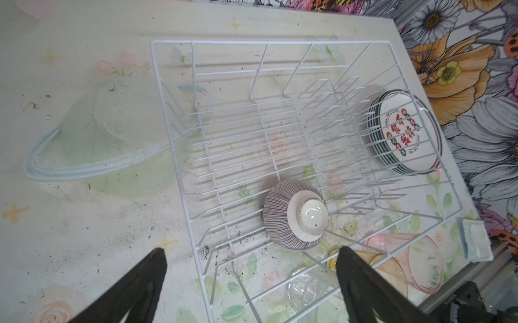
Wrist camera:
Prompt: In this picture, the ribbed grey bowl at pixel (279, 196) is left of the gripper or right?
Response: right

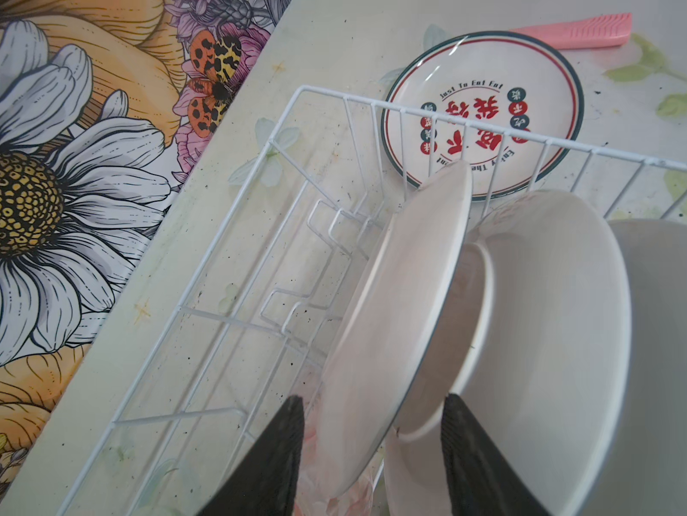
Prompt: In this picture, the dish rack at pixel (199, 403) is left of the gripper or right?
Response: left

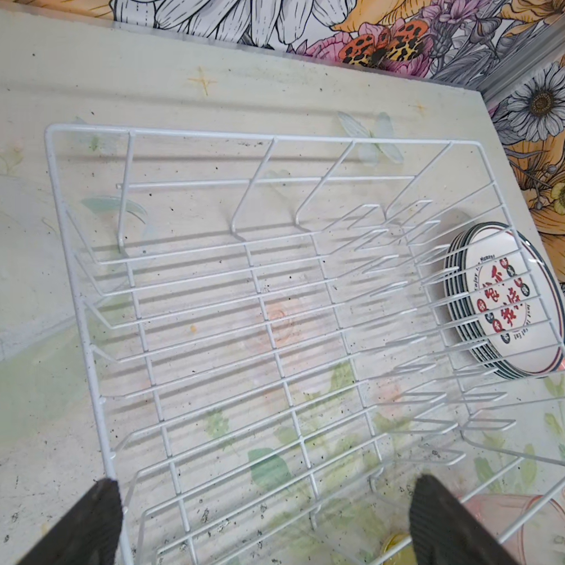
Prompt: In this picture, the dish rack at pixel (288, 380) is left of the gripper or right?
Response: right

